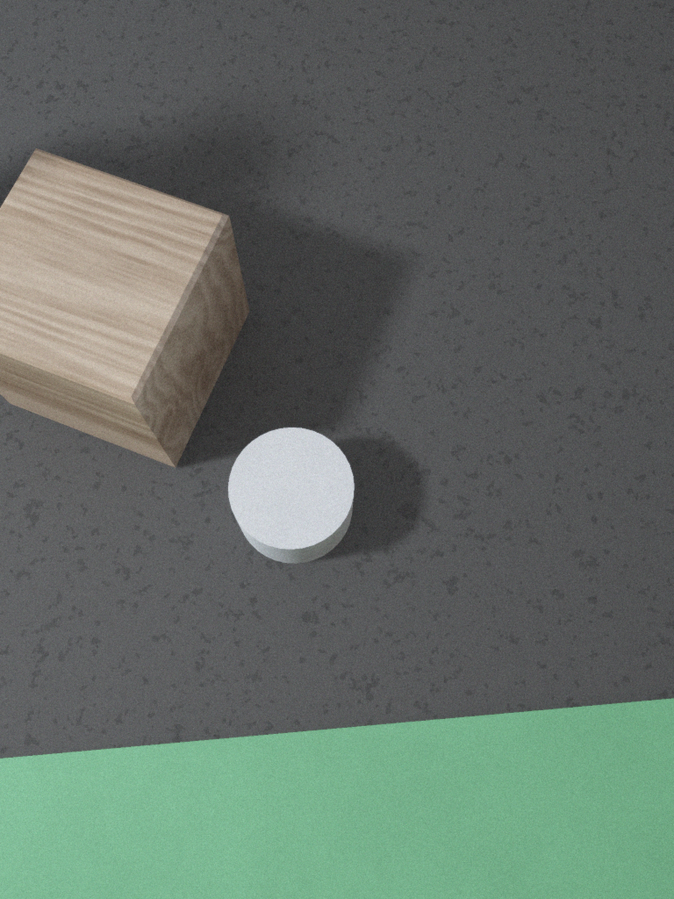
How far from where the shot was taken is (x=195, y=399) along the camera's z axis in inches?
10.32

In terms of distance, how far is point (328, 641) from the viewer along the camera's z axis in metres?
0.254

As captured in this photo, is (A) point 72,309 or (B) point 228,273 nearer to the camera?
(A) point 72,309

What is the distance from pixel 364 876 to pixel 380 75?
0.275 m

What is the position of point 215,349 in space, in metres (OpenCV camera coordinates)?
(-0.039, -0.032, 0.264)

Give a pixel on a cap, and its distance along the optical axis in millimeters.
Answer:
(292,494), 243 millimeters

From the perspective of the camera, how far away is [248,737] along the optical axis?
0.243 metres

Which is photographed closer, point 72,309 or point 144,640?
point 72,309

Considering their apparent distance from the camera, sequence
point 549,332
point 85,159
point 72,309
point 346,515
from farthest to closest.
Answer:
point 85,159 > point 549,332 > point 346,515 > point 72,309

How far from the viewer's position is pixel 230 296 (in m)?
0.259

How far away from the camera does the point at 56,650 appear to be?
0.828ft

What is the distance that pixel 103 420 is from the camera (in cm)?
24.6

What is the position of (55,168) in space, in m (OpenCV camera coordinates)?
(-0.079, -0.079, 0.234)

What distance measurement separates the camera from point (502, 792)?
239 mm

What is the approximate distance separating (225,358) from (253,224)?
54 mm

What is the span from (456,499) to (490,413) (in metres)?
0.032

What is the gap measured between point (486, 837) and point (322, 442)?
122mm

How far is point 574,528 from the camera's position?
264 mm
